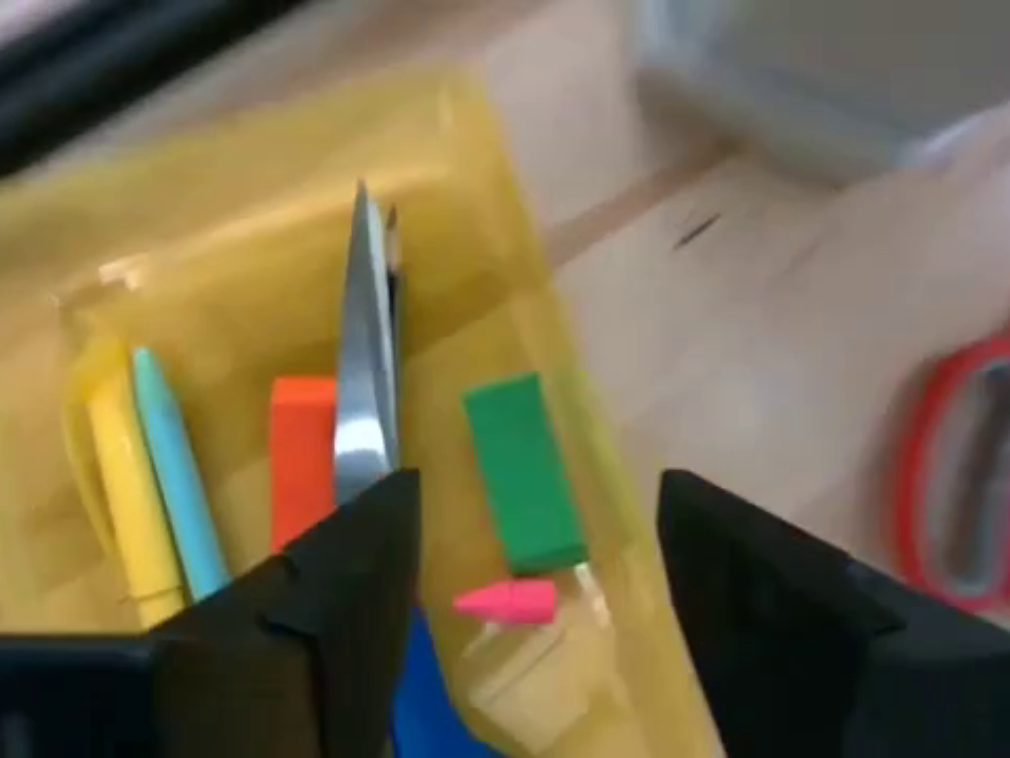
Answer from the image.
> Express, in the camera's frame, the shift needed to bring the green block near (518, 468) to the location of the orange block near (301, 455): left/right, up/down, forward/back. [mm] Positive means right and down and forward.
-51, -4, -7
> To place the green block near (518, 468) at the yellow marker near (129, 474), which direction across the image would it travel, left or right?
left
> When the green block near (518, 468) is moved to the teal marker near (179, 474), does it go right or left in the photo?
left
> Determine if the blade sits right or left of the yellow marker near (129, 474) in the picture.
right
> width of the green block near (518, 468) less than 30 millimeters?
Yes
